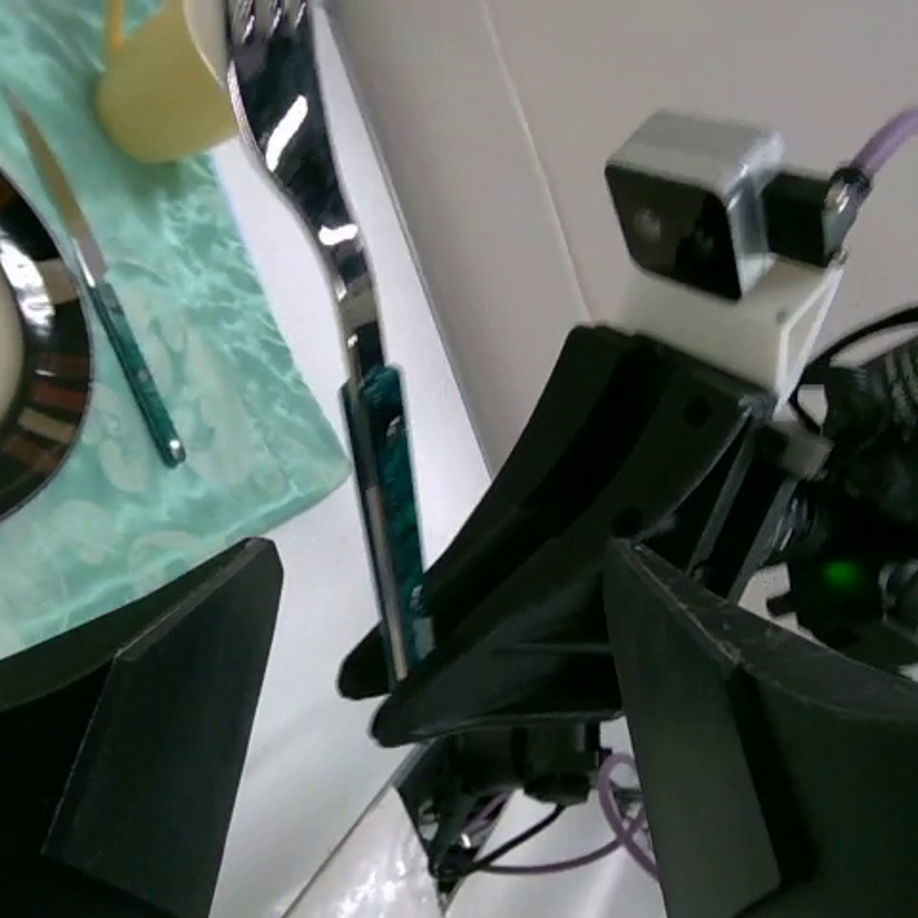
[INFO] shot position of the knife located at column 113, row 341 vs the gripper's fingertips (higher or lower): higher
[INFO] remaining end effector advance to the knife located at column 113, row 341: 10.1 in
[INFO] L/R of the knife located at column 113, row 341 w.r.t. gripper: left
